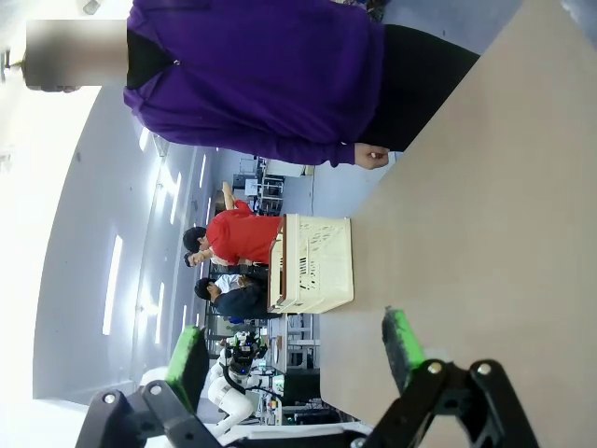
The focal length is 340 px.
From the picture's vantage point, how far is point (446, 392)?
95mm

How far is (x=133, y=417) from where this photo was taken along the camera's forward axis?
92 mm

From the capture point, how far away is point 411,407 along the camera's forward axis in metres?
0.086

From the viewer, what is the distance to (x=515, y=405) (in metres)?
0.077
